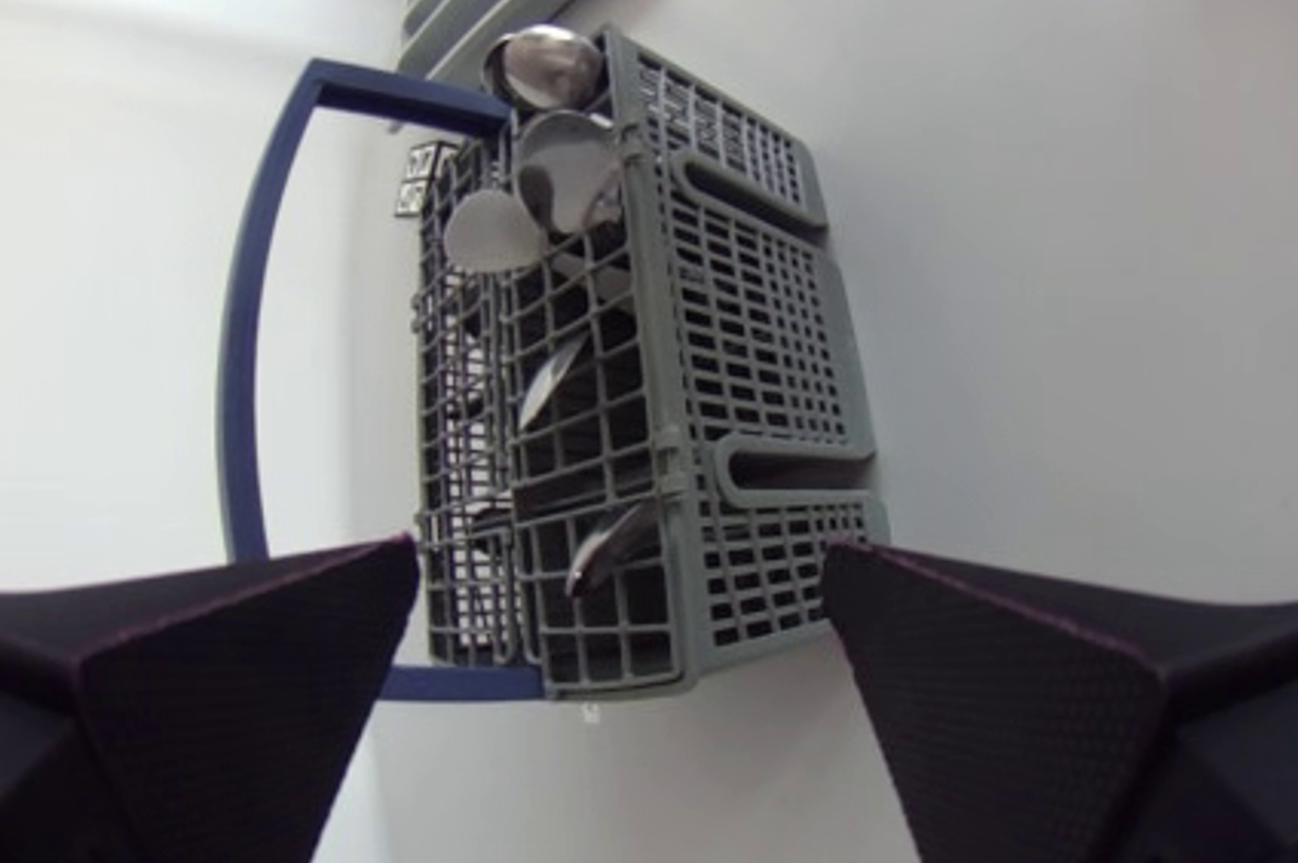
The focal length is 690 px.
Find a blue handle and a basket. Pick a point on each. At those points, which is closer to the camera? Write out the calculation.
Blue handle: at (350, 87), depth ≈ 21.8 cm
Basket: at (702, 417), depth ≈ 19.4 cm
Depths: 19.4 < 21.8
Answer: basket
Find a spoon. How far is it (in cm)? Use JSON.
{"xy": [546, 65], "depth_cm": 21.5}
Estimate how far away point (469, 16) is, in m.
0.553
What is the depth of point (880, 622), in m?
0.091
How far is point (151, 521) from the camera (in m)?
0.559
